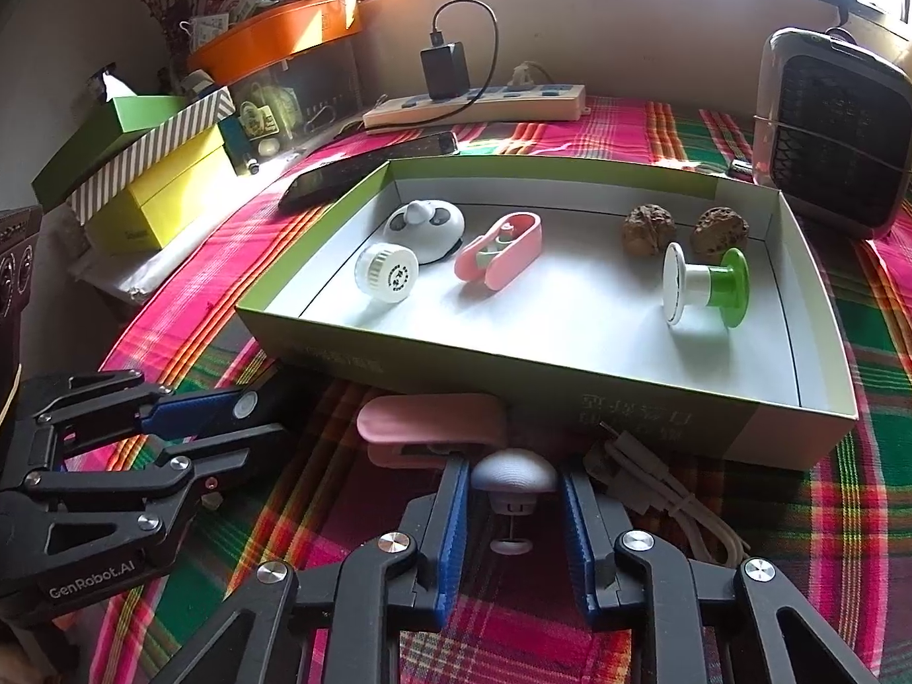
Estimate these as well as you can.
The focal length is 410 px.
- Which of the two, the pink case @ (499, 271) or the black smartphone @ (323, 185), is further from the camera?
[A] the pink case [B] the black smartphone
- B
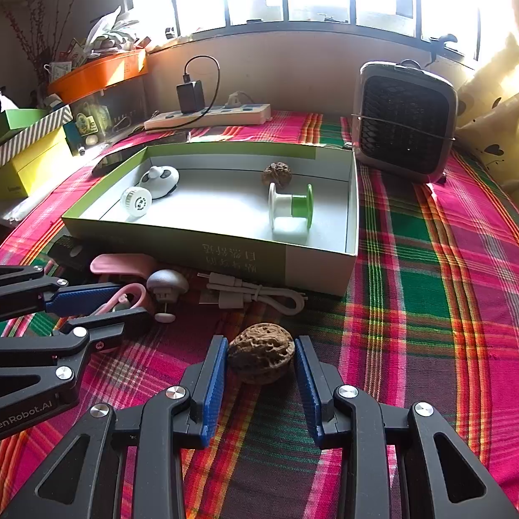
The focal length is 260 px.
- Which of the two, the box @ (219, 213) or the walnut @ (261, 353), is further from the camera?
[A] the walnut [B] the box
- B
